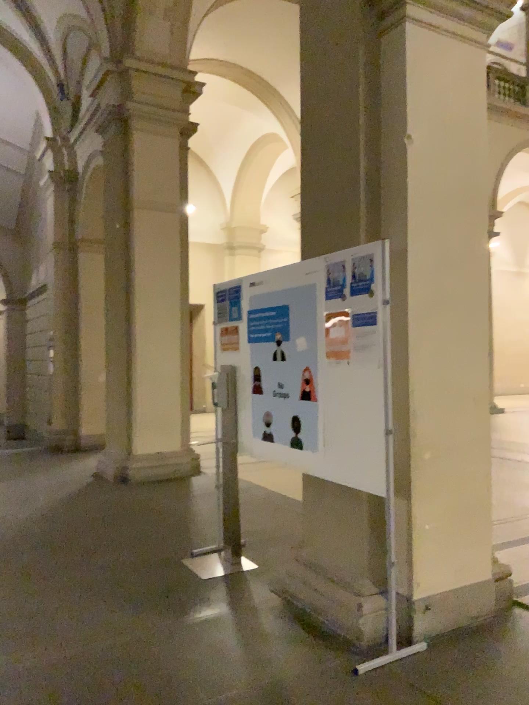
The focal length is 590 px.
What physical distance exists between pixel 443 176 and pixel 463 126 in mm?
315

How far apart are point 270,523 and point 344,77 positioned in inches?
130

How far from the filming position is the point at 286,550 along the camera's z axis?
408 centimetres

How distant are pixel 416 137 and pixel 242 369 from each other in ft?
5.75

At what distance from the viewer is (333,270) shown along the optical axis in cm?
298

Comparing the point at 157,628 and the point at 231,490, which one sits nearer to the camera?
the point at 157,628

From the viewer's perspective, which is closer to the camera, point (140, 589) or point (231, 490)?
point (140, 589)

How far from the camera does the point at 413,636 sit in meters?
2.85

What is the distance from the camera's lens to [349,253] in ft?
9.57

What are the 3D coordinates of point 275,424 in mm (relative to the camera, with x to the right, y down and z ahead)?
(72, 472, 3502)

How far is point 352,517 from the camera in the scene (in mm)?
2977

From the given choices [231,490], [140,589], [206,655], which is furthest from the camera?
[231,490]

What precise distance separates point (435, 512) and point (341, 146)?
194cm

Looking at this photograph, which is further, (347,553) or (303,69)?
(303,69)

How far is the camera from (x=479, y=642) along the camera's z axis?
2863mm

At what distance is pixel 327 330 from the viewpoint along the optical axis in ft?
9.77

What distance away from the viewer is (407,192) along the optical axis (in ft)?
9.57

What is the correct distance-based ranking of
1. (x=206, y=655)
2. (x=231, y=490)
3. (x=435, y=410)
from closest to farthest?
(x=206, y=655)
(x=435, y=410)
(x=231, y=490)

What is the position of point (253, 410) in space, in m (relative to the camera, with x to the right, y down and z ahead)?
(-0.06, 0.42, 3.75)

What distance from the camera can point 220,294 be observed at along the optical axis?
160 inches

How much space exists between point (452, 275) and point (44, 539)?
3.48m

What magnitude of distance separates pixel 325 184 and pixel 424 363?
3.60 ft

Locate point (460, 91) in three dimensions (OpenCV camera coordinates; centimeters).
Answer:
(104, -134, 310)
